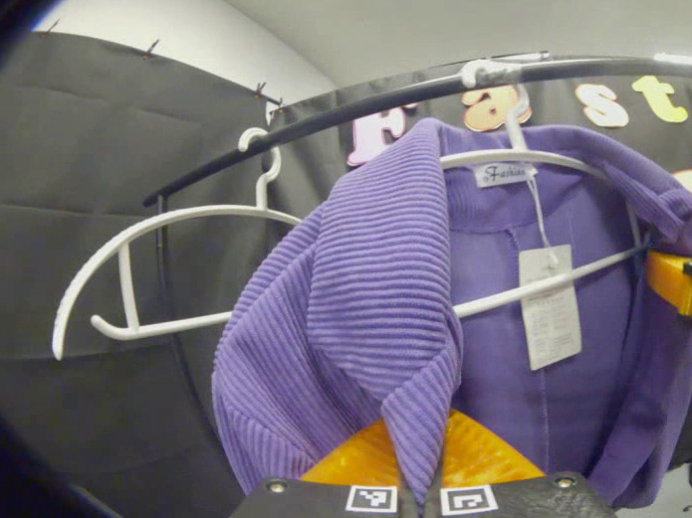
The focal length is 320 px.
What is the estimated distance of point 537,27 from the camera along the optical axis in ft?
5.035

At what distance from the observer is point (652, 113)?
1.606 ft

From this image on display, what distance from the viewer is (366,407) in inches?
4.65

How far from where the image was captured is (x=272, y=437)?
106 millimetres

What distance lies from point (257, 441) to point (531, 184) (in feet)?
0.671

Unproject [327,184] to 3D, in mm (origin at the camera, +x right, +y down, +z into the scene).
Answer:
(-77, -312, 1155)

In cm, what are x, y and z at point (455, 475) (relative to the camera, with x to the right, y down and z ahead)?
(2.8, 7.6, 7.2)

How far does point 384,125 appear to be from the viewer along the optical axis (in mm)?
1091

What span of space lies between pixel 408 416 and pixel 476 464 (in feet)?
0.098

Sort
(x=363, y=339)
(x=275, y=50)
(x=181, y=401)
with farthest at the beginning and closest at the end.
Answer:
(x=275, y=50) > (x=181, y=401) > (x=363, y=339)

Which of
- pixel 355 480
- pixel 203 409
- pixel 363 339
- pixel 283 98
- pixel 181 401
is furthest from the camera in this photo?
pixel 283 98

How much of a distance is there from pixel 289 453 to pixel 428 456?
0.057m

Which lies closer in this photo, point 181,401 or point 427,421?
point 427,421

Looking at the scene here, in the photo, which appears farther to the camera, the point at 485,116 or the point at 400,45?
the point at 400,45

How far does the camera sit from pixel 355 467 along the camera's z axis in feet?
0.265

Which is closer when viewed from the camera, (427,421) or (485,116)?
(427,421)

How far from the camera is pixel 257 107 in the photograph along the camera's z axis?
134.1 centimetres

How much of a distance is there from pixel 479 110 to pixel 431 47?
1992 mm

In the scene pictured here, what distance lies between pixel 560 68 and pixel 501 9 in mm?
2544

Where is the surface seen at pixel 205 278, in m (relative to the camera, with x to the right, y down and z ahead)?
(-0.469, 0.077, 0.984)

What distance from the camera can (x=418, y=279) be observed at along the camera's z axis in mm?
99

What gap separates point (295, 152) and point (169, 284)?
0.963 m

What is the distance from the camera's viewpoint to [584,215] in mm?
153
